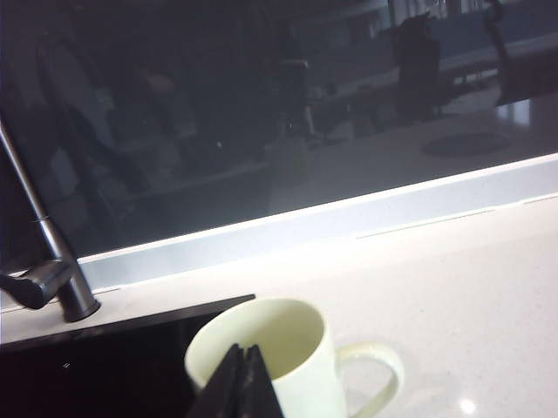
The estimated depth of the cream dimpled ceramic mug at (x=269, y=352) from the camera is 274 mm.
The depth of the spot at pixel (x=15, y=260) is 607 mm.
The spot at pixel (x=285, y=115) is at a depth of 532 mm.
The image puts the spot at pixel (x=77, y=405) at a depth of 356 mm.
The spot at pixel (x=427, y=313) has a depth from the camera of 369 mm.
The range from the camera to the spot at pixel (x=319, y=206) is 556 mm.
The spot at pixel (x=101, y=109) lies at roughly 532 mm from the camera.
